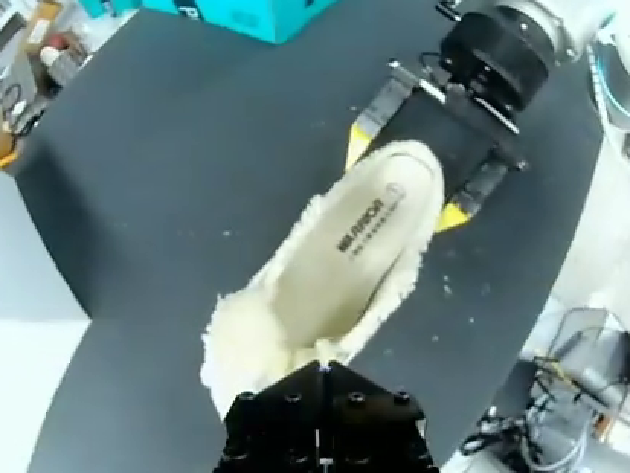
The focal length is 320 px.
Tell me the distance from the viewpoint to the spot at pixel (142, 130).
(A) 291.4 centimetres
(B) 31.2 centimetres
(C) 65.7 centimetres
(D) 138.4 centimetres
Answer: B
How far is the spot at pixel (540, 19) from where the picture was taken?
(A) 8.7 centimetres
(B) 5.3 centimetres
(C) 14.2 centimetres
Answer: C
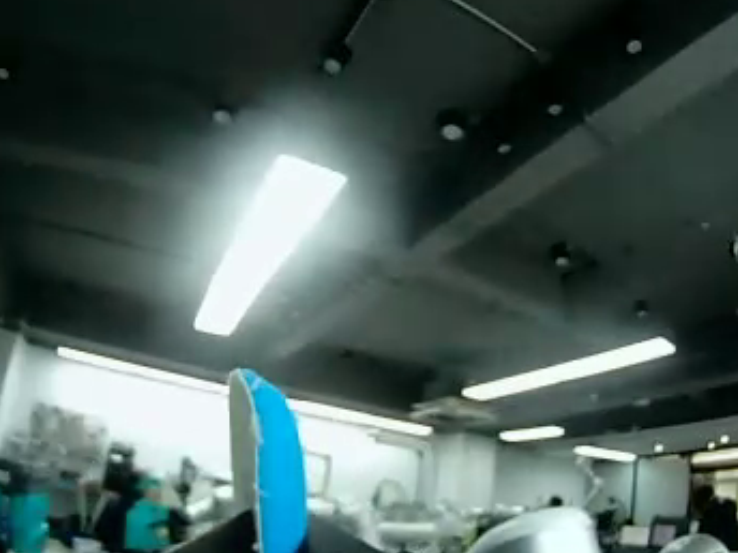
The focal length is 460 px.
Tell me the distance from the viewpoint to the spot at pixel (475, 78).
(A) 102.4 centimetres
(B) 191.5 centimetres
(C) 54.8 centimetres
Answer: B
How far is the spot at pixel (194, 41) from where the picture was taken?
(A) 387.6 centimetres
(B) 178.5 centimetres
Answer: B
